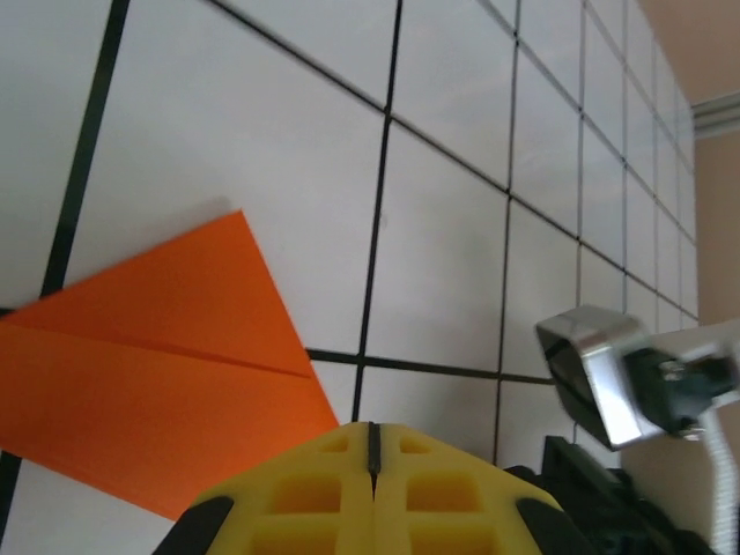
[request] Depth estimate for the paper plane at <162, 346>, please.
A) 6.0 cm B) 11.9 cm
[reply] B)
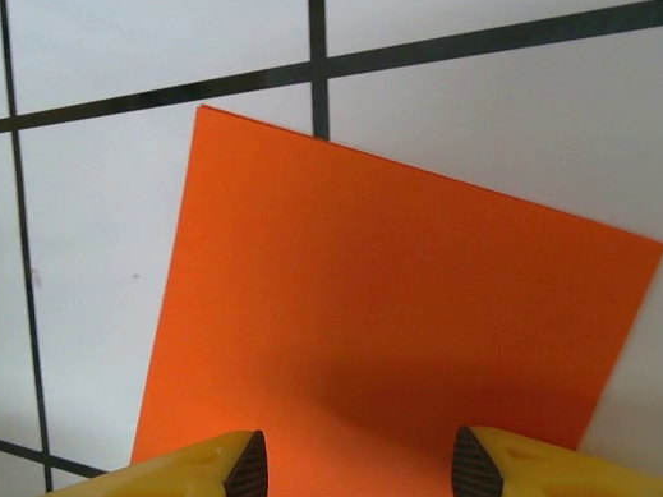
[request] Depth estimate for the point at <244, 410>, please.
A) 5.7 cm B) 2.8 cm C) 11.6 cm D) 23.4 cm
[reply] C)
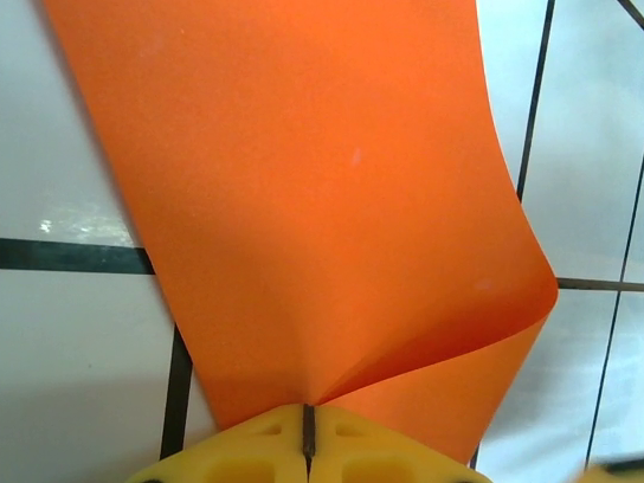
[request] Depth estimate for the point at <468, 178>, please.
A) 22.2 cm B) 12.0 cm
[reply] B)
